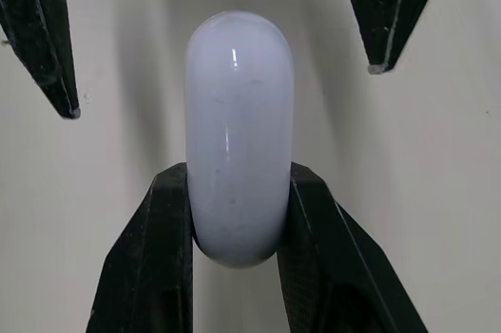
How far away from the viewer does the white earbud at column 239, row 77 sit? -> 66 mm.
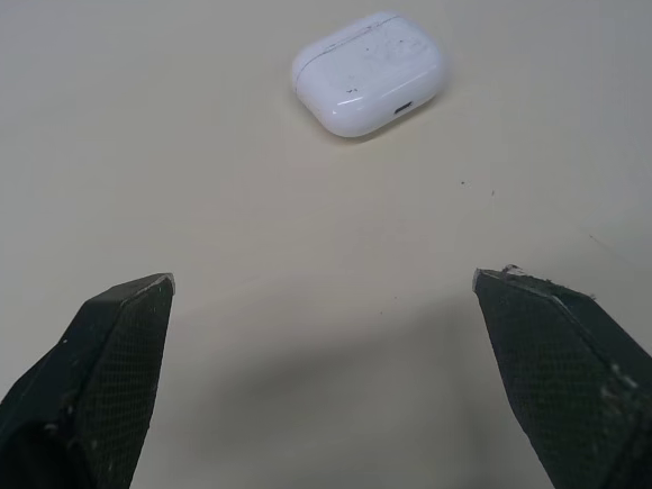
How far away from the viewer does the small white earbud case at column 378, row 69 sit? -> 143 mm.
